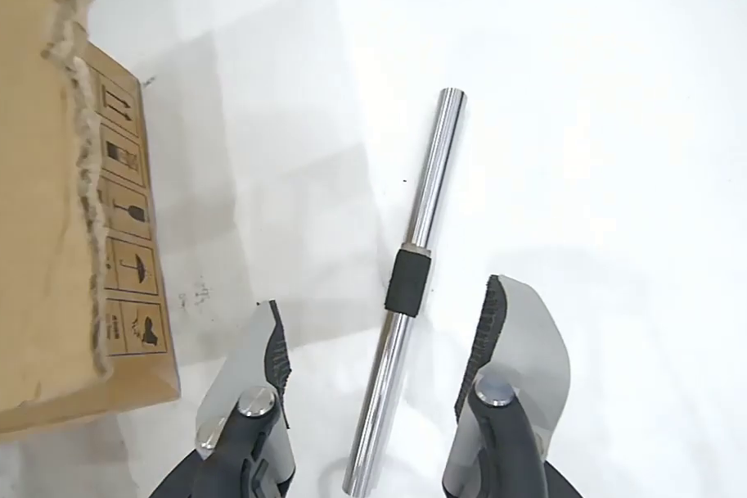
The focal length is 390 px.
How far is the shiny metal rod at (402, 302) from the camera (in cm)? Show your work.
Real size ~ 22.2 cm
Opposite edges: (355, 496), (456, 88)
Size in the image = sqrt((456 - 355)**2 + (496 - 88)**2) = 420 px
Distance from the camera = focal length * real size / size in the image = 390 * 22.2 / 420 = 20.6 cm
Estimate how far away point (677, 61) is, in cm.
19.0
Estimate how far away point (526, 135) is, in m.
0.206
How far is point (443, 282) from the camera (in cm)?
21.2
